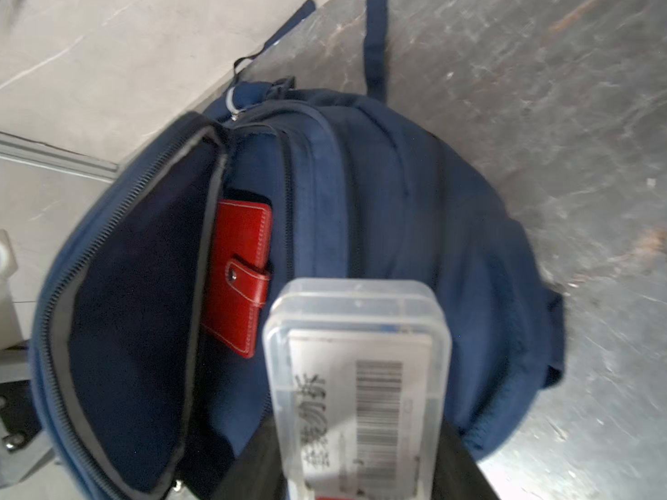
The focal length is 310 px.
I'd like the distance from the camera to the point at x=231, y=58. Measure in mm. Roughly 493 mm.
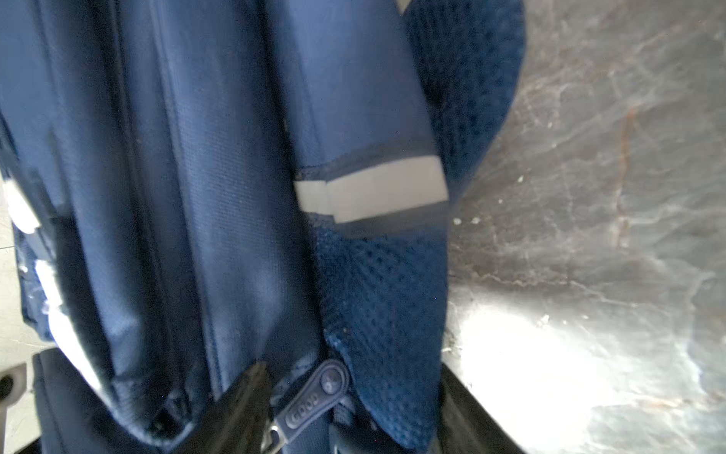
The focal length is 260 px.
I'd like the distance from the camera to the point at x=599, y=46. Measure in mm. Roughly 88 mm.
